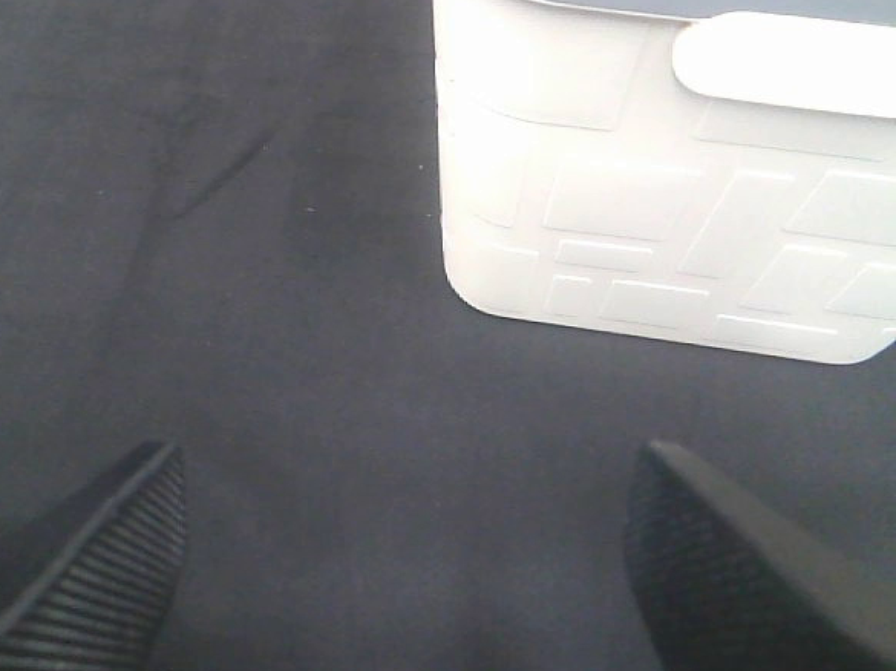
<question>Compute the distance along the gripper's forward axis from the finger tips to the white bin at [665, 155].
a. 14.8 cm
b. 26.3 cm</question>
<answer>a</answer>
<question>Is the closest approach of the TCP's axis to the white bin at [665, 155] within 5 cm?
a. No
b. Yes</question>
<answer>a</answer>
